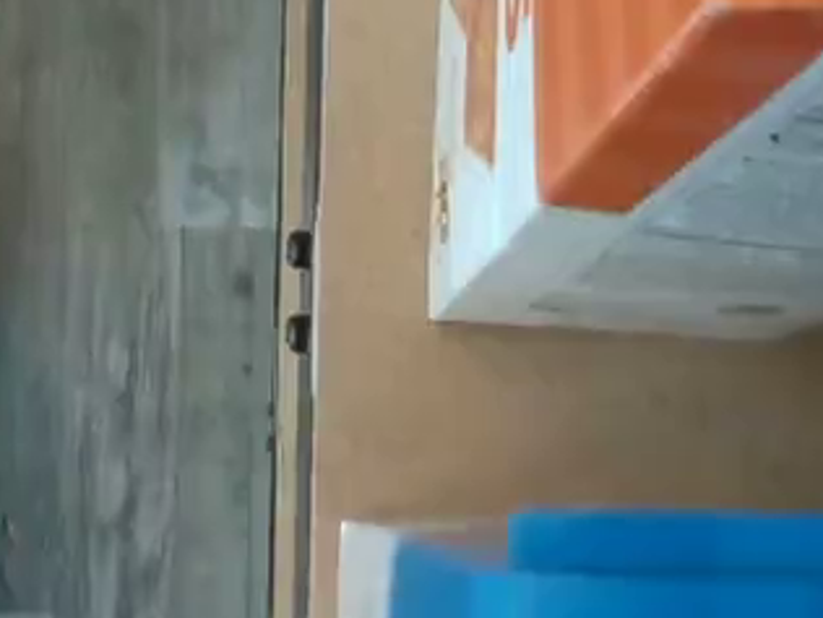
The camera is 322 mm above the table.
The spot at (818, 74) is 194 mm above the table.
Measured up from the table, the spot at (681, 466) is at 0 mm.
